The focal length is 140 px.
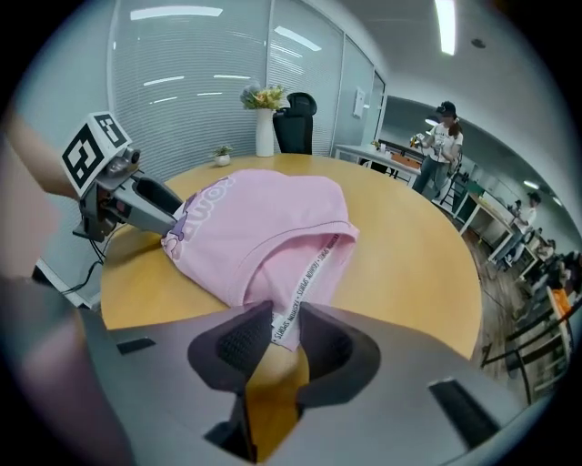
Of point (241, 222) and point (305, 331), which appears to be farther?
point (241, 222)

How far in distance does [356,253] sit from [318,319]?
12.0 centimetres

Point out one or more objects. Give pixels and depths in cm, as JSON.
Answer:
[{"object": "white printed neck tape", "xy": [303, 290], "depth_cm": 11.2}]

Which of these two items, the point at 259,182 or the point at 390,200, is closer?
the point at 259,182

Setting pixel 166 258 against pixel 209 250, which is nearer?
pixel 209 250

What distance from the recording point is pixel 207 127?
73.7cm

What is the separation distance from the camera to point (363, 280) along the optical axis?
0.462 feet

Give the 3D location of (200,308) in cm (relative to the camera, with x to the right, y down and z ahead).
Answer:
(-8.5, 7.1, 11.2)

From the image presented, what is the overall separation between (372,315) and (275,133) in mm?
1375

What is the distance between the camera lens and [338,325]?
6.6 cm

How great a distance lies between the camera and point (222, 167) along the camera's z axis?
0.477 m

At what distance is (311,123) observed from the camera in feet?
2.300

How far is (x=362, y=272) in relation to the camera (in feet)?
0.489

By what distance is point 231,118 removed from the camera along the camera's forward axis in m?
0.797

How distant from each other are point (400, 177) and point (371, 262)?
3741mm

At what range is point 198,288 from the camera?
4.97 inches

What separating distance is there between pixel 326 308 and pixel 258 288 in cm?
5.8

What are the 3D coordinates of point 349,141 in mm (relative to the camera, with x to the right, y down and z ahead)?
(1021, -1555, 1903)
